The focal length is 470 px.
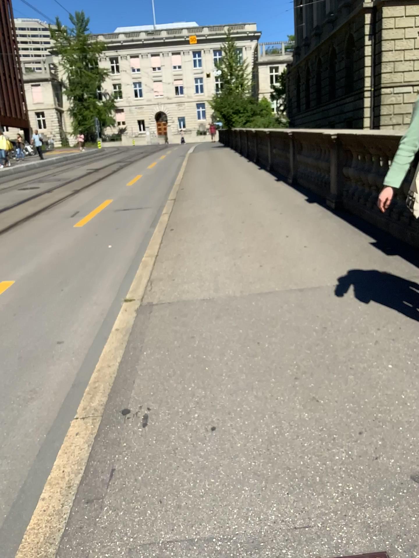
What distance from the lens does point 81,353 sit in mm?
3211

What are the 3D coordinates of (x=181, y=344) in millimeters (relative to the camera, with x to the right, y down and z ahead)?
(-189, 434, 3031)

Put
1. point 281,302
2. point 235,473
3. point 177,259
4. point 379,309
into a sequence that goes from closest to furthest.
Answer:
point 235,473, point 379,309, point 281,302, point 177,259

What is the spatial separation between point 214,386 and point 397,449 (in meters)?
0.97

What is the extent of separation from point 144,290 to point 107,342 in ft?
3.07

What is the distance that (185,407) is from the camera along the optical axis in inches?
92.8

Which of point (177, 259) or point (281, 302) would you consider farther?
point (177, 259)

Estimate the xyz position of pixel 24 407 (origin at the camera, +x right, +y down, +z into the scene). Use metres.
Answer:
(-1.05, 0.74, 2.64)

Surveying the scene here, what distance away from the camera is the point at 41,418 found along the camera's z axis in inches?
99.1

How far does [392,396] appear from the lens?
88.7 inches

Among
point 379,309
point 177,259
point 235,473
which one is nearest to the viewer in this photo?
point 235,473

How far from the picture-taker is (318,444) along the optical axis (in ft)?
6.50

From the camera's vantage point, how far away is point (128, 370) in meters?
2.77

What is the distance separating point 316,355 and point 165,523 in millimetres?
1370

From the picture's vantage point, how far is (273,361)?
2.70m

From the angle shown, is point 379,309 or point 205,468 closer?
point 205,468

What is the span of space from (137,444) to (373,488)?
100 cm

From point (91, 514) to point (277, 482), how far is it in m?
0.71

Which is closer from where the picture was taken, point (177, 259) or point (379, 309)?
point (379, 309)

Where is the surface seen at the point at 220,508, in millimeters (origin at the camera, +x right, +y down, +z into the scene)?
(37, 841, 1710)

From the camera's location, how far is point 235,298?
3.75 meters

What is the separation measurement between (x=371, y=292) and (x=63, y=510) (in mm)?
2672

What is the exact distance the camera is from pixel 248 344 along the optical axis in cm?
294
